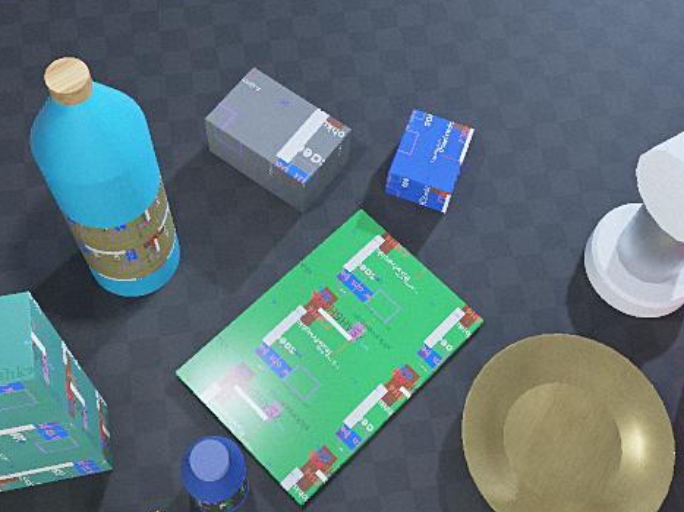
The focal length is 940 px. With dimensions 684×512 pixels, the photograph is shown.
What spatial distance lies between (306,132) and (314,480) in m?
0.331

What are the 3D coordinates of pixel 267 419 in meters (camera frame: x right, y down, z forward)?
(-0.068, 0.148, 0.868)

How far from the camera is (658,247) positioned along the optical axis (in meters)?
0.850

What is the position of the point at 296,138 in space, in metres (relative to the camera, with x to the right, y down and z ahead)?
(-0.045, -0.116, 0.924)

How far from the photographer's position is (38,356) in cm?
61.7

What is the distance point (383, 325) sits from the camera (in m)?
0.909

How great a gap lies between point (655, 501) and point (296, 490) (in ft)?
1.043

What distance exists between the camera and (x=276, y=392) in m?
0.878

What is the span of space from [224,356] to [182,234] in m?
0.138

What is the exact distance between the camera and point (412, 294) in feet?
3.028

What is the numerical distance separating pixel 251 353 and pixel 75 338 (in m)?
0.167

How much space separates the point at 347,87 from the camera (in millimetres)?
1028

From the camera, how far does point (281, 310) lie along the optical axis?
35.84 inches

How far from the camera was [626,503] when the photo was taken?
33.36 inches
